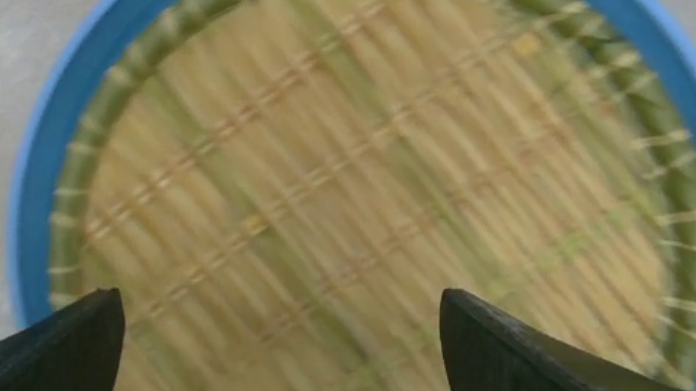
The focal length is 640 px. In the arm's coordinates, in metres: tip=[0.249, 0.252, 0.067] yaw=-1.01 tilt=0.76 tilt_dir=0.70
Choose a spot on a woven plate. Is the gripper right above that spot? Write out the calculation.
Woven plate: pixel (379, 131)
Going straight down, the gripper lands at: (296, 274)
Error right in the image ~ 0.025 m
Error up in the image ~ 0.041 m
Image right, in the arm's axes = (cos(yaw), sin(yaw)) = (cos(-1.01), sin(-1.01)) = (0.532, -0.847)
Image up, in the arm's axes = (-sin(yaw), cos(yaw)) = (0.847, 0.532)
Move = error right * image right + error up * image up = 0.025 * (0.532, -0.847) + 0.041 * (0.847, 0.532) = (0.048, 0.001) m
New position = tip + move = (0.249, 0.252) + (0.048, 0.001) = (0.297, 0.253) m
Length of the move = sqrt(0.048**2 + 0.001**2) = 0.048 m
Lined up (within 0.02 m)? 0.048 >= 0.02, so no
